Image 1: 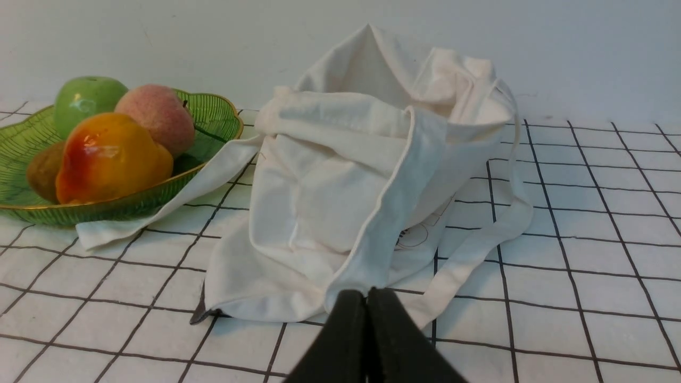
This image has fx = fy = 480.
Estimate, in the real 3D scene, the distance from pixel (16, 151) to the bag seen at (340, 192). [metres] 0.389 metres.
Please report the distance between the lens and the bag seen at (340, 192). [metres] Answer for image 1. 0.312 metres.
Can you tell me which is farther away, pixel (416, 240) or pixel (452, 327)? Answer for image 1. Pixel (416, 240).
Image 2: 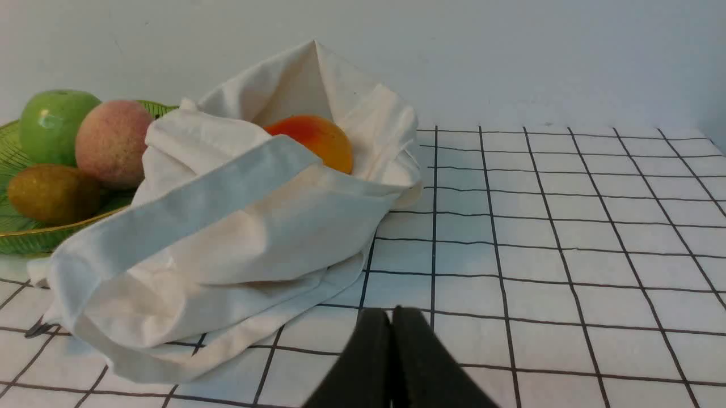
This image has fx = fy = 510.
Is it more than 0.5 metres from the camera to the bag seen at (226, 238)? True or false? False.
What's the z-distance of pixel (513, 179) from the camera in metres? 0.472 metres.
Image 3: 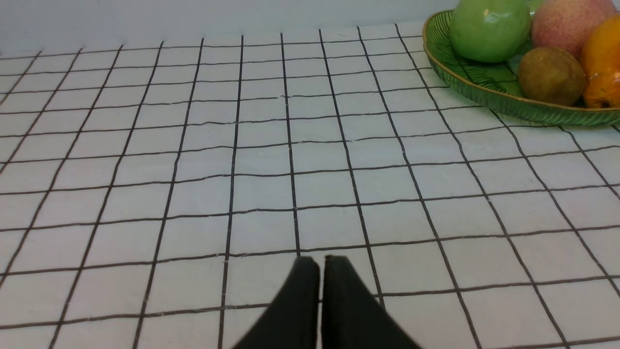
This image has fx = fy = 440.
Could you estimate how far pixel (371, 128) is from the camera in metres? 0.407 metres.
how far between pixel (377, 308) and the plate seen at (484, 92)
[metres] 0.356 metres.
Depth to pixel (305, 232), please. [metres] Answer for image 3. 0.312 metres.
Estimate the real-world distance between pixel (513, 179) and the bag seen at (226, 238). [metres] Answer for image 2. 0.279 metres.
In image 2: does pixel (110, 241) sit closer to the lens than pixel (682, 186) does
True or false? True.
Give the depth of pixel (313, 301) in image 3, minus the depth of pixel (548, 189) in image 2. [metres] -0.365 metres.
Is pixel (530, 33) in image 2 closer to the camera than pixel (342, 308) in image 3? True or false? False.
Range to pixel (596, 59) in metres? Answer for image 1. 0.500 metres.
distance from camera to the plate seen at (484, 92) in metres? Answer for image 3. 0.396 metres.
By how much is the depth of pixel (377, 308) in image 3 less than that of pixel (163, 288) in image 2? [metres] 0.277 metres.
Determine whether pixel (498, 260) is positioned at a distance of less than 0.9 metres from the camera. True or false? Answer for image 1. True.
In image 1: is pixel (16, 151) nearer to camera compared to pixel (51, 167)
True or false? False.
